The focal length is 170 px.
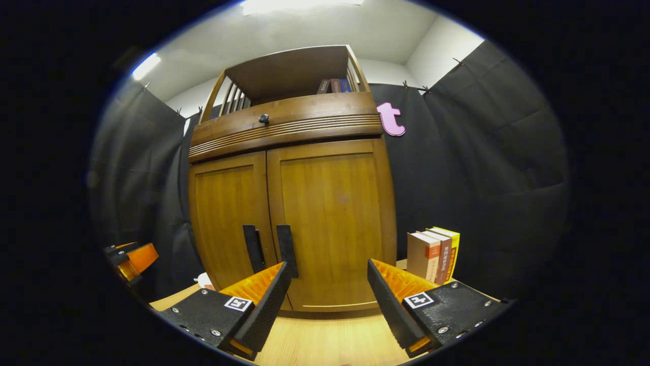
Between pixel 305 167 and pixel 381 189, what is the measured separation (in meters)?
0.189

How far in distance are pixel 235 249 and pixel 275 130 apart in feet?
1.289

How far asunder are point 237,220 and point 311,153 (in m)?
0.285

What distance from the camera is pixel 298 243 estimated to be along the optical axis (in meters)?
0.368

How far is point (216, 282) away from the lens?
37.3cm

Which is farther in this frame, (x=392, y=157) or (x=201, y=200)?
(x=392, y=157)

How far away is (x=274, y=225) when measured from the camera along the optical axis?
37.6 centimetres

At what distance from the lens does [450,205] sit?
0.845m

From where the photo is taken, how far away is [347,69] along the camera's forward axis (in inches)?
23.63

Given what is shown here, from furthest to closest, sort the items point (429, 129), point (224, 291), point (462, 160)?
point (429, 129) → point (462, 160) → point (224, 291)

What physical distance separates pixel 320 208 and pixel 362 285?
26.6cm

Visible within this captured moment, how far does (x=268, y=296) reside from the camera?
0.274ft

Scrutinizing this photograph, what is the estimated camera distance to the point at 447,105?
2.564 feet

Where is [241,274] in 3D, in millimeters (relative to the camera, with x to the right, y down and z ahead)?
(-253, 298, 371)

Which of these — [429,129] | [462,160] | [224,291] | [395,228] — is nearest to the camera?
[224,291]

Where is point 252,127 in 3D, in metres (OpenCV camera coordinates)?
(-0.206, -0.187, 0.387)

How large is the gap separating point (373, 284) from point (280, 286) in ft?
0.273

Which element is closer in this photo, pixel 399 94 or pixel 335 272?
pixel 335 272

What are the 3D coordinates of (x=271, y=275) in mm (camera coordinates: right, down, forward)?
(-49, 90, 119)

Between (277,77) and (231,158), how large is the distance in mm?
634

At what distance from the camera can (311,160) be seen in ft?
1.243

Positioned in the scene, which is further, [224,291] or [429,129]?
[429,129]

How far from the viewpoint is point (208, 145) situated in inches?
15.30
